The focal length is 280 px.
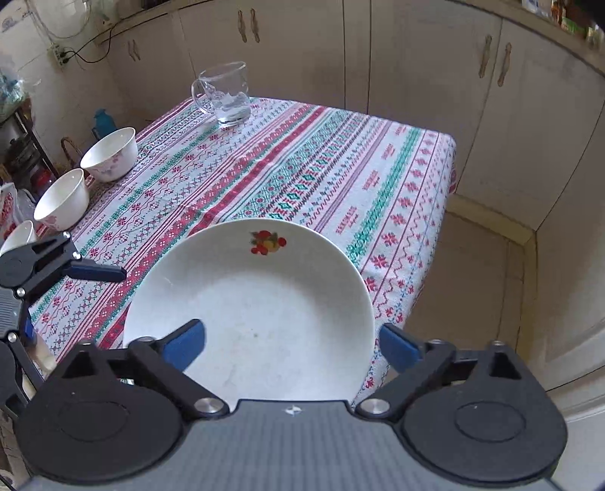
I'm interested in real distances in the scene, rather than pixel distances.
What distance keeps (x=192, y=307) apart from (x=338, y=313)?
0.124 metres

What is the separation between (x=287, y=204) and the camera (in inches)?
11.84

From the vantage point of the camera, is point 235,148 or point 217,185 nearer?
point 217,185

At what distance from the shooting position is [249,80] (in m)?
0.973

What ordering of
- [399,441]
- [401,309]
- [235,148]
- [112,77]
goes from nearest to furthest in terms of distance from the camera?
[399,441] → [401,309] → [235,148] → [112,77]

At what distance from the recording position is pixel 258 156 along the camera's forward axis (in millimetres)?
362

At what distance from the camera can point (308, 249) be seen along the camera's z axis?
0.215 metres

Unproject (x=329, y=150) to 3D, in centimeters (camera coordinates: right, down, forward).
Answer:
(4.8, -14.5, 35.3)

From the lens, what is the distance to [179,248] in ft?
0.730

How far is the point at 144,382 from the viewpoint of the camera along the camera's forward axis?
0.071 metres

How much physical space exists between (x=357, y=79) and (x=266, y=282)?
84.8cm

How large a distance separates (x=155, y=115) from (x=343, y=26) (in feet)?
4.251

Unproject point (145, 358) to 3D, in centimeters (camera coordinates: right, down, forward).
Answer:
(-4.7, 3.1, 7.6)

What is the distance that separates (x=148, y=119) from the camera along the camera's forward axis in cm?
150.1

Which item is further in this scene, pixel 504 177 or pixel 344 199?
pixel 504 177

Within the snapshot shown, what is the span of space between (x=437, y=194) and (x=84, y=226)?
48.3 cm

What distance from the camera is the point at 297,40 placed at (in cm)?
74.2
